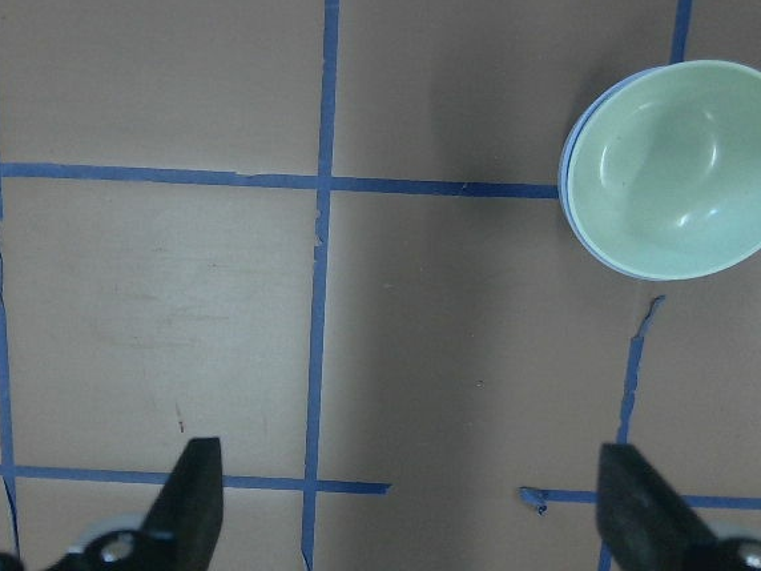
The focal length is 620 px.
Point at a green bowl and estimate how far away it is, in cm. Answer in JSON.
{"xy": [661, 184], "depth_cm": 43.7}
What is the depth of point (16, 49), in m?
0.43
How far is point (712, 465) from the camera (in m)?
0.48
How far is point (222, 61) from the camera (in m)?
0.43
